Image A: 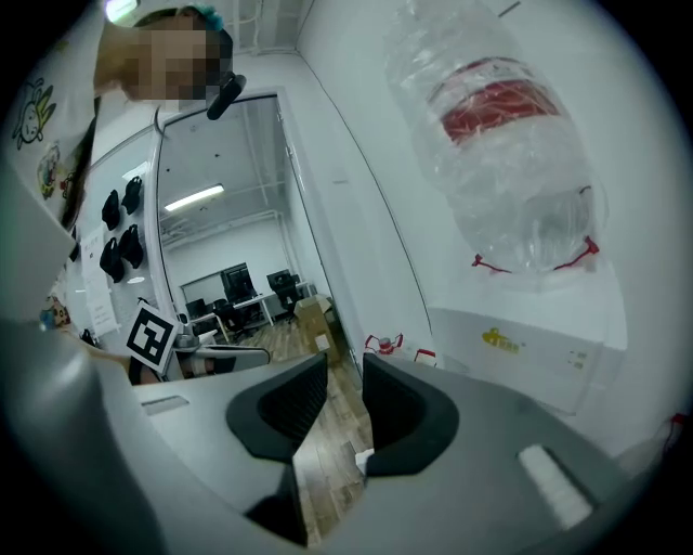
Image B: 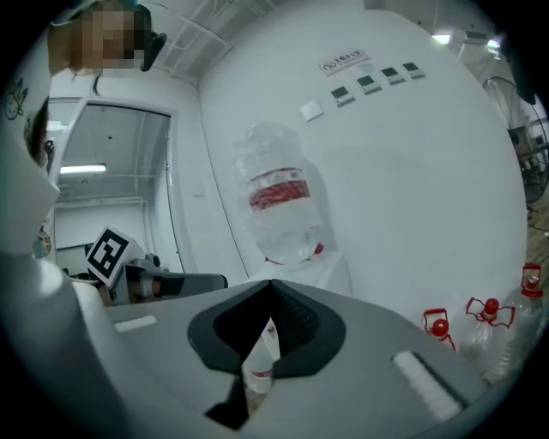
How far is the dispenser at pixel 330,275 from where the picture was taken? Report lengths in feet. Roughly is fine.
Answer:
1 foot
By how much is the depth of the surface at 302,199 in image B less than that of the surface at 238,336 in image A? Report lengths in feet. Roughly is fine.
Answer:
10 feet
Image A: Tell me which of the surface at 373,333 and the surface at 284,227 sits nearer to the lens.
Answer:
the surface at 373,333
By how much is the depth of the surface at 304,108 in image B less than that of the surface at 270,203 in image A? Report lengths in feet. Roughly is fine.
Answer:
10 feet
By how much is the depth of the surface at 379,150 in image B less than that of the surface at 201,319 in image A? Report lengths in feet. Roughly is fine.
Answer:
9 feet
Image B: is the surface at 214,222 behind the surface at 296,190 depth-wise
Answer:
yes
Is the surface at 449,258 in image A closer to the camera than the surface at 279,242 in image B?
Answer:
no
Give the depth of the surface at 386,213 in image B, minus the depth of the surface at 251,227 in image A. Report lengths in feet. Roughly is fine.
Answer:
-12 feet
